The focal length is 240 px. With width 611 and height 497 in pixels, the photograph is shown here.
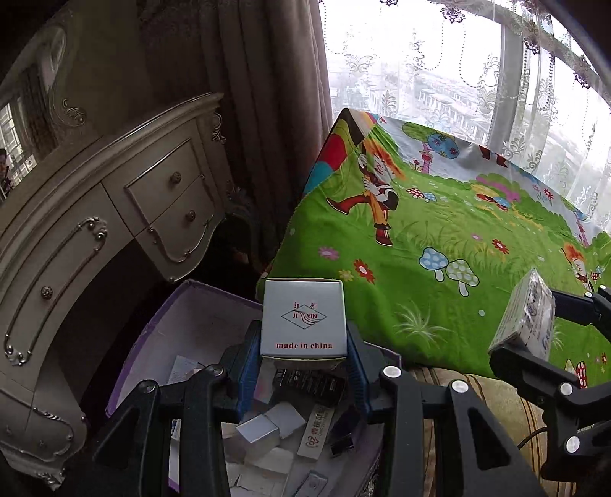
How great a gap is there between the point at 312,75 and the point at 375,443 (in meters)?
0.680

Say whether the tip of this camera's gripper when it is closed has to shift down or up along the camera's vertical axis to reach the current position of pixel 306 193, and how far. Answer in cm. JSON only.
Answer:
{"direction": "up", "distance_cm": 13.6}

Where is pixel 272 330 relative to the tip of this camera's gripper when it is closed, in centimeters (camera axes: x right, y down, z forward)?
(-1.3, -0.5, -2.5)

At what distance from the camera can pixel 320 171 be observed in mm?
334

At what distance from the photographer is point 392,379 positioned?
0.237ft

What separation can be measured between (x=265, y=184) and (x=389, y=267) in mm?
501

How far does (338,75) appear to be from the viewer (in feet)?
1.813

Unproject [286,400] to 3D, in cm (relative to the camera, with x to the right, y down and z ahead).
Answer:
(-2.0, 18.3, 27.9)

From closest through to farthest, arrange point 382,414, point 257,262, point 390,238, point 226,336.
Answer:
point 382,414
point 390,238
point 226,336
point 257,262

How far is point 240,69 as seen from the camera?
41.3 cm

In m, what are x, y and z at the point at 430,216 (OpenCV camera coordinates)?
(0.231, -0.084, 0.369)

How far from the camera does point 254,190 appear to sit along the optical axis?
0.689 metres

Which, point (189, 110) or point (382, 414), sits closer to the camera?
point (382, 414)

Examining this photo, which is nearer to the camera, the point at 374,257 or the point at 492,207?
the point at 374,257

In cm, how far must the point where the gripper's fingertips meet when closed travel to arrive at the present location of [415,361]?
17.9

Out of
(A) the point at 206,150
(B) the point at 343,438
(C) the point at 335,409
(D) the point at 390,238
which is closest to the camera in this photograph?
(B) the point at 343,438

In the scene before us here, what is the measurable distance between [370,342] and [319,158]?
0.279 m

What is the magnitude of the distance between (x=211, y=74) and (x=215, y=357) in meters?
0.658

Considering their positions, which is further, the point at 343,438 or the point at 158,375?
the point at 158,375

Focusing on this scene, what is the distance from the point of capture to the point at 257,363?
3.84 inches

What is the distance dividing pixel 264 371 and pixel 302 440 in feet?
0.369

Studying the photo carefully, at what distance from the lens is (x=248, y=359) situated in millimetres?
88

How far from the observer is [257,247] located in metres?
0.864

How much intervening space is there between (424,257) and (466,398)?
0.286m

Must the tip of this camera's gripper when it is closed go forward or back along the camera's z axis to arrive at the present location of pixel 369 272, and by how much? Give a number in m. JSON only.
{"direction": "forward", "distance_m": 0.160}

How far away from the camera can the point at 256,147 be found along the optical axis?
23.01 inches

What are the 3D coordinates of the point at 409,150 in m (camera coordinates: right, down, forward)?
(0.282, -0.296, 0.515)
